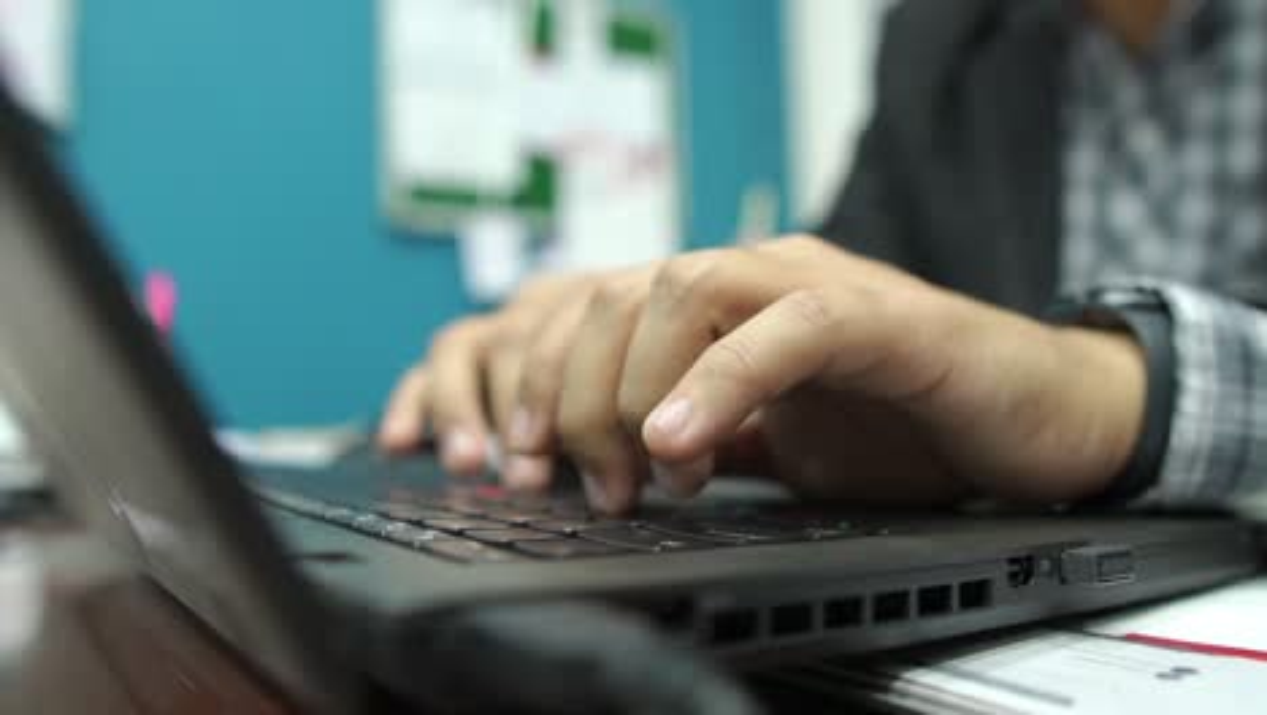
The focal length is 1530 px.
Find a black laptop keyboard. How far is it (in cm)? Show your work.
Pixel: (556, 524)
Endpoints: (258, 491), (875, 534)
Apparent size = √((875 - 258)² + (534 - 491)²) = 618 px
Actual size ≈ 16.1 cm
Depth = focal length × actual size / apparent size = 1530 × 16.1 / 618 = 39.9 cm
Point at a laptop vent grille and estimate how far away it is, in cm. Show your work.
Pixel: (846, 613)
Endpoints: (710, 629), (992, 591)
Apparent size = √((992 - 710)² + (629 - 591)²) = 285 px
Actual size ≈ 6.1 cm
Depth = focal length × actual size / apparent size = 1530 × 6.1 / 285 = 32.7 cm
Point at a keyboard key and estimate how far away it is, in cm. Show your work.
Pixel: (640, 537)
Endpoints: (583, 532), (716, 545)
Apparent size = √((716 - 583)² + (545 - 532)²) = 134 px
Actual size ≈ 3.3 cm
Depth = focal length × actual size / apparent size = 1530 × 3.3 / 134 = 37.7 cm
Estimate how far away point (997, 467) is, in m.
0.476
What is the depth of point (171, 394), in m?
0.264
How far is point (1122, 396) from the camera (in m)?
0.499
